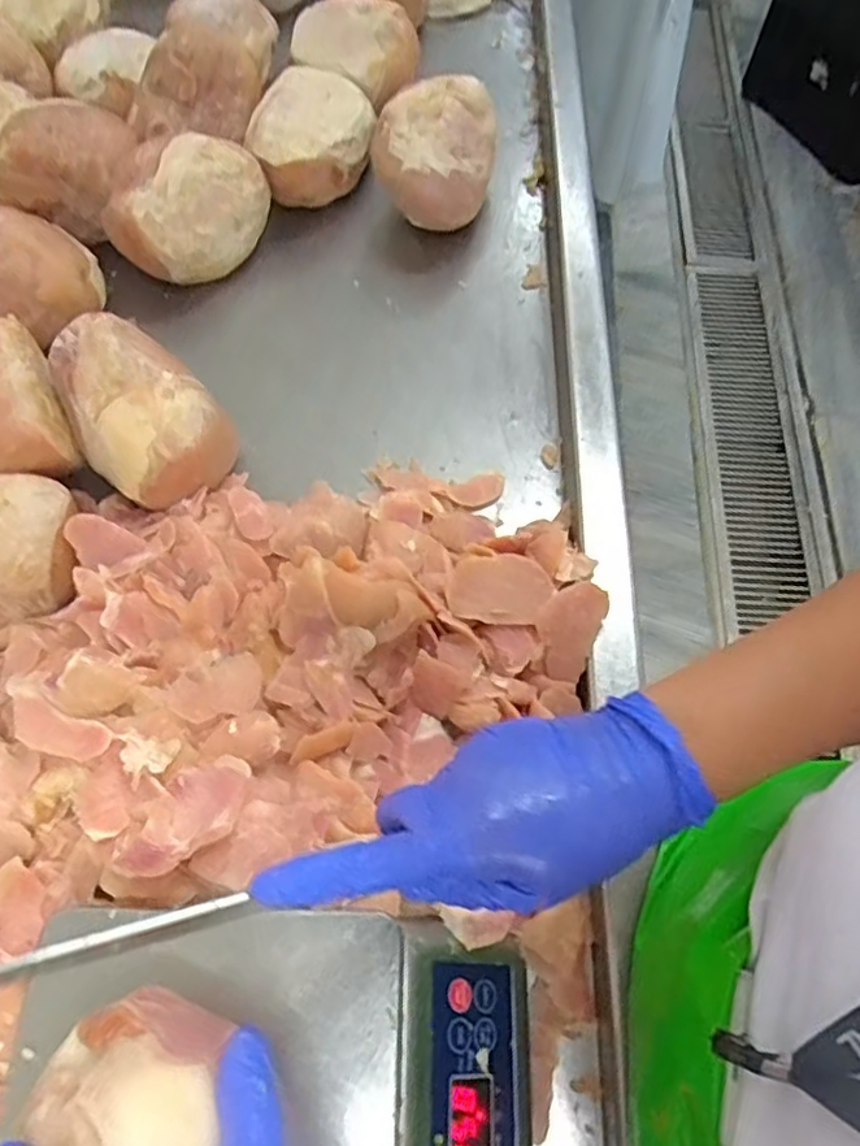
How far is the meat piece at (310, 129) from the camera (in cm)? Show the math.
Edge pixels: (309, 66), (309, 209)
Actual size ≈ 14.6 cm
Size in the image = 209 - 66 = 143 px
Focal length ≈ 760 px
Distance from the camera = focal length * actual size / size in the image = 760 * 14.6 / 143 = 77.6 cm
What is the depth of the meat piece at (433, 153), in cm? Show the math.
Edge pixels: (435, 75), (435, 233)
Actual size ≈ 15.2 cm
Size in the image = 233 - 75 = 158 px
Distance from the camera = focal length * actual size / size in the image = 760 * 15.2 / 158 = 73.1 cm
